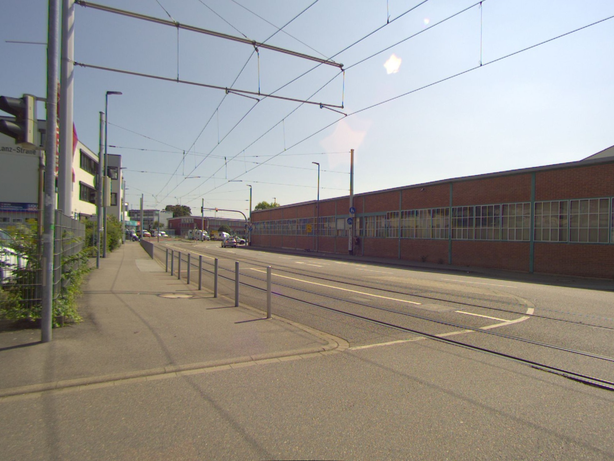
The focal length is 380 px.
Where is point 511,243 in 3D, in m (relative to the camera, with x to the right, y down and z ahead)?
(11.15, 0.67, 20.60)

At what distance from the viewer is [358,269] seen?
18473 millimetres

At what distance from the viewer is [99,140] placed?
84.6 ft

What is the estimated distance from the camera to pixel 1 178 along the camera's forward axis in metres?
33.4

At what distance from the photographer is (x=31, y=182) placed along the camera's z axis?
1328 inches

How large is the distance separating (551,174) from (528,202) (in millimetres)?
1641

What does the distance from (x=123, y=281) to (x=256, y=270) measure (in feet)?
19.1

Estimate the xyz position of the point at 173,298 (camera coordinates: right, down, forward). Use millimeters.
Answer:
(-2906, 1413, 8188)

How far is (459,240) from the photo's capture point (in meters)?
23.3

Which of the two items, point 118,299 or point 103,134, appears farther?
point 103,134

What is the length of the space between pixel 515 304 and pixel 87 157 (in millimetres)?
51194

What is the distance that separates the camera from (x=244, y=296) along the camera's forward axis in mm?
9202

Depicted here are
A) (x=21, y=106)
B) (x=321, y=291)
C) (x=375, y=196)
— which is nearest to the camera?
(x=21, y=106)

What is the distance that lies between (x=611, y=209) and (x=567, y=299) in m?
10.5

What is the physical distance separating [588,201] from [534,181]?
2565 mm

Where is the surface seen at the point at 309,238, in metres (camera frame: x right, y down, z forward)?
(0.27, 0.92, 42.79)

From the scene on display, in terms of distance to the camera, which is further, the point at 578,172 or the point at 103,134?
the point at 103,134

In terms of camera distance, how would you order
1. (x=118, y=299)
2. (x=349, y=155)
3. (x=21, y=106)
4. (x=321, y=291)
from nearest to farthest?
(x=21, y=106)
(x=118, y=299)
(x=321, y=291)
(x=349, y=155)

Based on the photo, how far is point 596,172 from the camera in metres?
17.3

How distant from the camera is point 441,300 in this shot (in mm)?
8811

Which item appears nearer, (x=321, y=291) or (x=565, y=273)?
(x=321, y=291)

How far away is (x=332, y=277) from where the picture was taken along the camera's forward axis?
13445mm

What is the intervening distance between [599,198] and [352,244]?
61.8 ft
